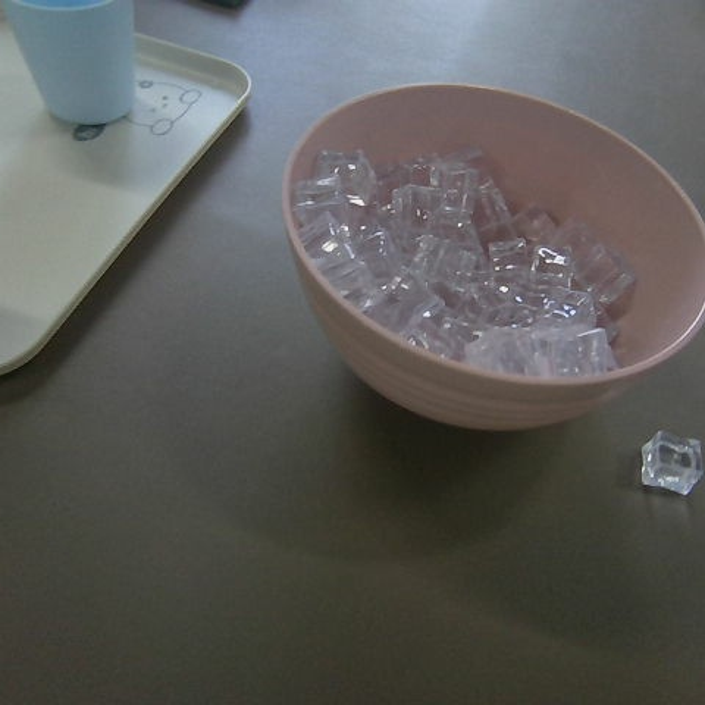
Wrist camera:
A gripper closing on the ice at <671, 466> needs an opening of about three centimetres.
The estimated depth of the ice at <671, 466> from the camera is thirty-five centimetres.
